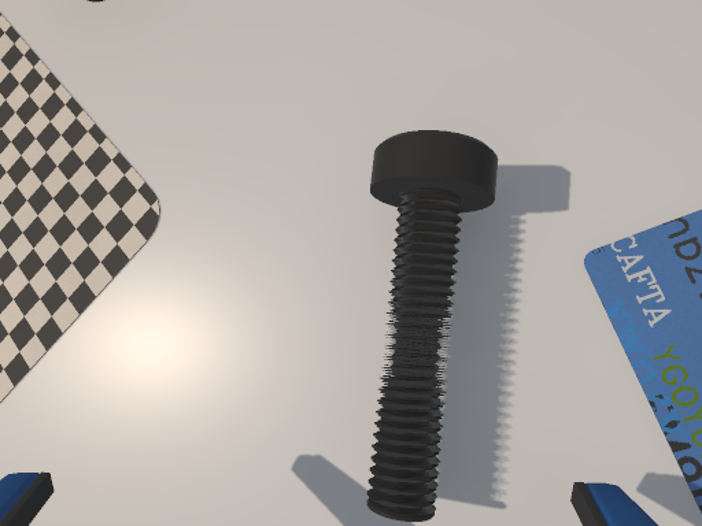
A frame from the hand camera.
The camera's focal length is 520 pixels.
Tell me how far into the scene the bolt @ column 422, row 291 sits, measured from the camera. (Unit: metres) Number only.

0.118

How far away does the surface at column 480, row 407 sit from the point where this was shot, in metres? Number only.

0.129

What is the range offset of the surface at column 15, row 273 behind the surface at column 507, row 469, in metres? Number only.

0.057

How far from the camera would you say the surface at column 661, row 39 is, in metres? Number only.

0.132

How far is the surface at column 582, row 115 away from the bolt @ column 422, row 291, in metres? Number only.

0.065

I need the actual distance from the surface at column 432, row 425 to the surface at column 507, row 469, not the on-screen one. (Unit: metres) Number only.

0.025

